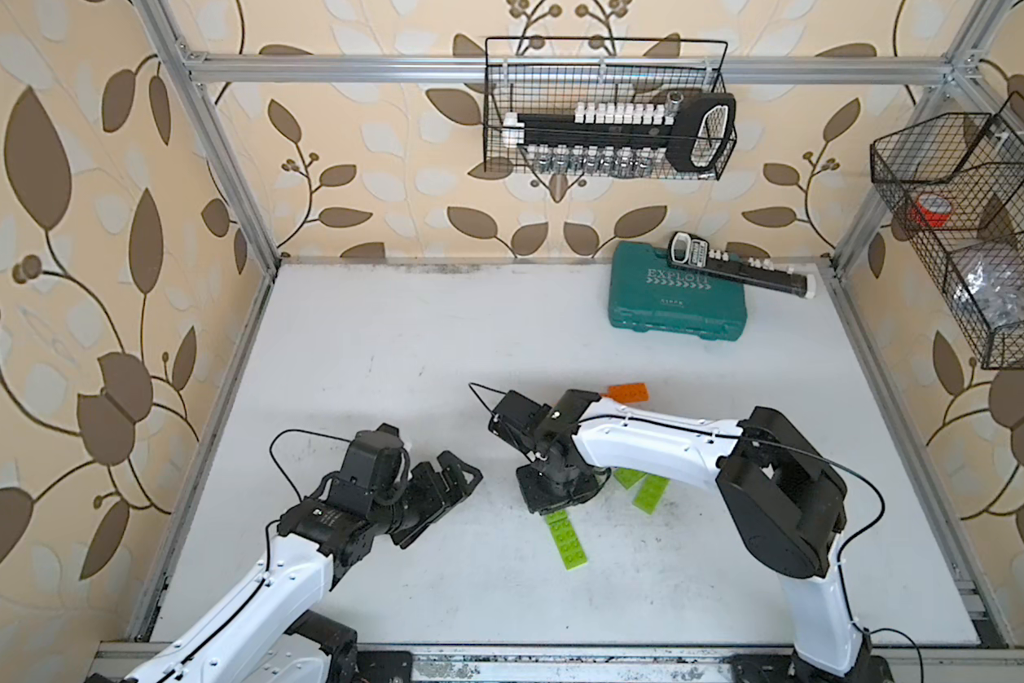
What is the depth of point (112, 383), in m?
0.791
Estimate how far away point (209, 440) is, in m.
1.035
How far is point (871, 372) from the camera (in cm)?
108.1
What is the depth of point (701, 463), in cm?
53.5
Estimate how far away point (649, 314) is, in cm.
107.8
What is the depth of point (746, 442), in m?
0.542
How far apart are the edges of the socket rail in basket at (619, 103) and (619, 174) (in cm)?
10.4
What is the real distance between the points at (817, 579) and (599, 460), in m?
0.224
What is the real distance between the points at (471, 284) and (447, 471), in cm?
51.9
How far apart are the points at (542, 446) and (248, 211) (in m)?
0.804
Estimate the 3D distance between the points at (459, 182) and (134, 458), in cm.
68.2
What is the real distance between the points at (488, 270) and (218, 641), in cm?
84.0
